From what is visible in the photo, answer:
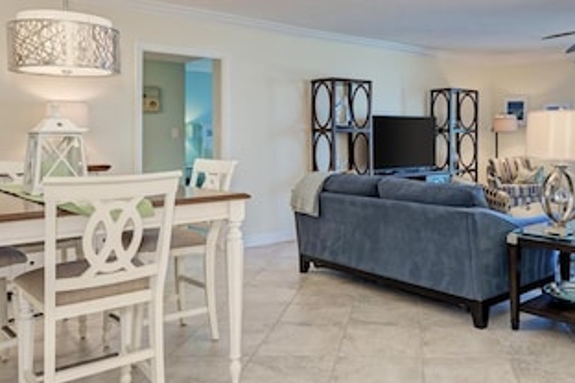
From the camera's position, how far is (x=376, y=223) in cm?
401

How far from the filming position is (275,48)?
6049 mm

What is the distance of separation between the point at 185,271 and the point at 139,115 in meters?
1.52

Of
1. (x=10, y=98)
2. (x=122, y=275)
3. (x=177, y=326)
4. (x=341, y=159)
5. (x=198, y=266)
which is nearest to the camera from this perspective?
(x=122, y=275)

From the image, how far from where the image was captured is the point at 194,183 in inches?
190

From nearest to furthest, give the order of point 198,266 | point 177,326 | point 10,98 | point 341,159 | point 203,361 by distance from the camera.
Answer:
point 203,361, point 177,326, point 10,98, point 198,266, point 341,159

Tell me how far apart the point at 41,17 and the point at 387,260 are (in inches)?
103

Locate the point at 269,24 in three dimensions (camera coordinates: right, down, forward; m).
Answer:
(-0.17, -1.83, 5.85)

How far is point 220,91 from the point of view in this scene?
5.77 metres

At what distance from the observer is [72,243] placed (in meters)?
3.47

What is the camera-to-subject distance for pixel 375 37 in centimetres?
663

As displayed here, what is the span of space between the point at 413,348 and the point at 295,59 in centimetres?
402

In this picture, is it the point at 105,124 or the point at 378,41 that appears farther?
the point at 378,41

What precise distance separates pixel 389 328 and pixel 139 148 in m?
3.02

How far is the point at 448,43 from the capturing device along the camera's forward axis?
6935 mm

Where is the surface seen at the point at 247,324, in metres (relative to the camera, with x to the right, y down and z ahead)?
(-0.22, 0.83, 3.66)

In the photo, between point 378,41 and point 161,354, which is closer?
point 161,354

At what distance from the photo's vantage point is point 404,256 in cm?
380

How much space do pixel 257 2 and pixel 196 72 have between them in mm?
4312

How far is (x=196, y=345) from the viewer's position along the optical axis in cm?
340

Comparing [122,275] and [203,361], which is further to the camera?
[203,361]

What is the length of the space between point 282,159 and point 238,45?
4.46 ft

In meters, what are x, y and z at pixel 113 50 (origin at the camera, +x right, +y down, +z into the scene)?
(-0.87, -0.74, 2.94)
